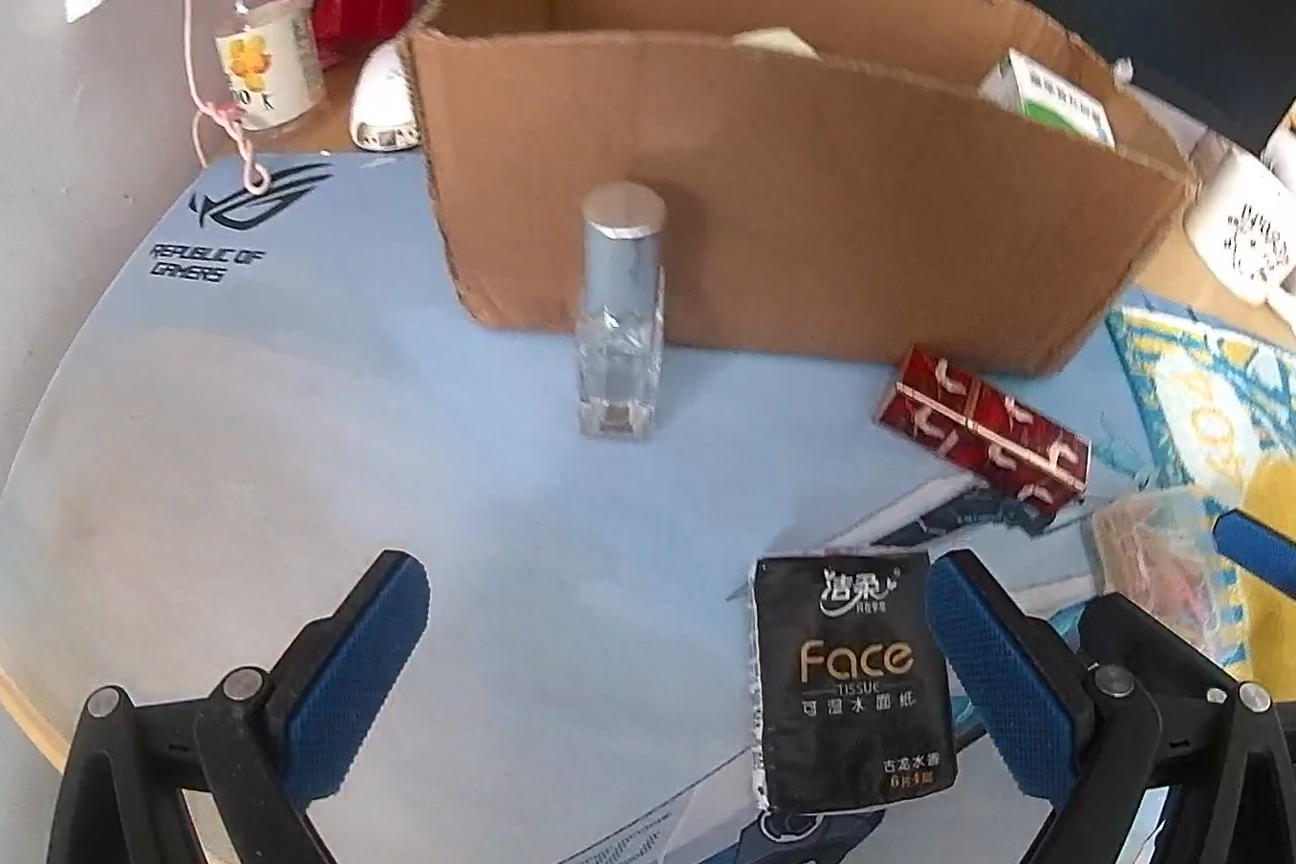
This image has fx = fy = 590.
Measure longest side of the silver cap. Reply in plain English.
=> Measured end to end, the silver cap is approximately 0.032 m.
What's farther from the viewpoint: the blue desk mat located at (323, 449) or the plastic bottle? Reply in plain English.
=> Comparing how far the blue desk mat and the plastic bottle are from the camera, the farther is the plastic bottle.
Is the white mouse nearer the camera than the green-and-white carton, or is it the reverse? Reply in plain English.
=> In the comparison between the white mouse and the green-and-white carton, the closer to the camera is the green-and-white carton.
check: width of the silver cap < 0.04 m? Yes or no?
=> yes
closer one? the open cardboard box located at (782, 181) / the red patterned box located at (983, 423)
Reply in plain English.
=> Between the open cardboard box located at (782, 181) and the red patterned box located at (983, 423), the one more in the foreground is the open cardboard box.
